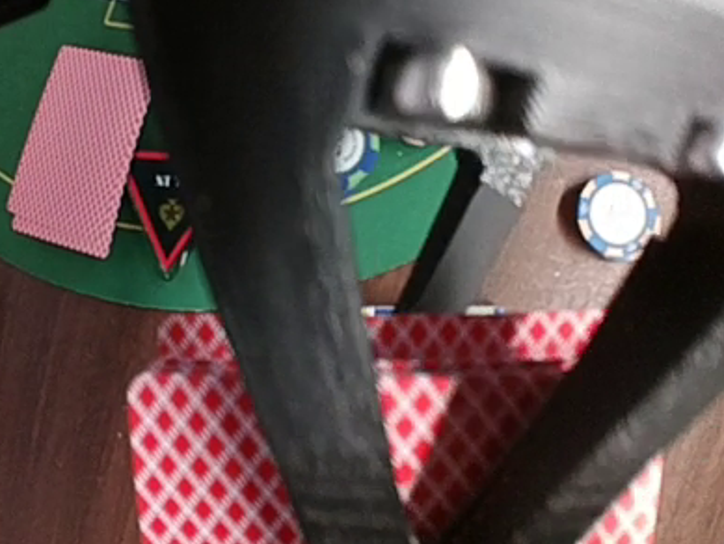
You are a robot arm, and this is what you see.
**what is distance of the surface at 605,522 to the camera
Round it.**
7 centimetres.

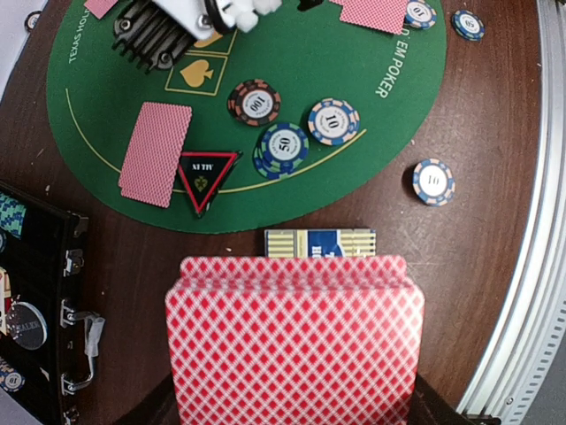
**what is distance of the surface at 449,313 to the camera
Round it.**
26 centimetres.

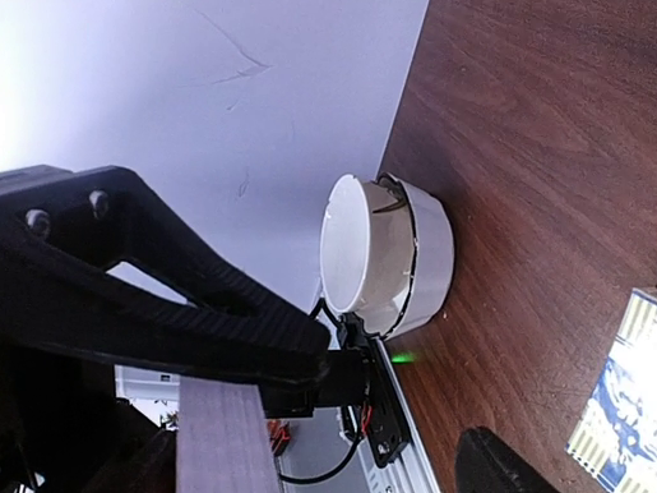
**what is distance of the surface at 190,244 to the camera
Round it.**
10 centimetres.

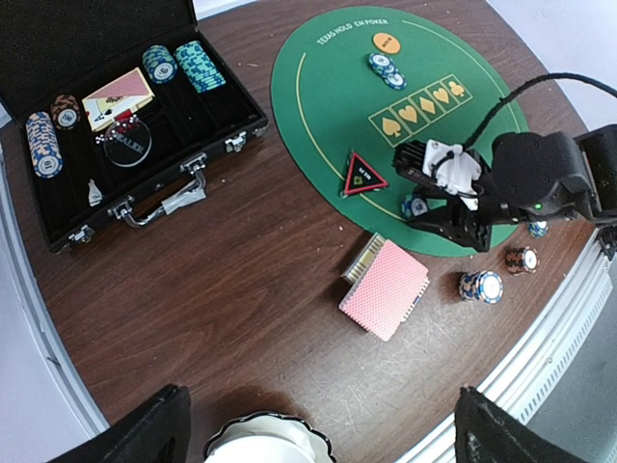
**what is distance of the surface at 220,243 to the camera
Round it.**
36 centimetres.

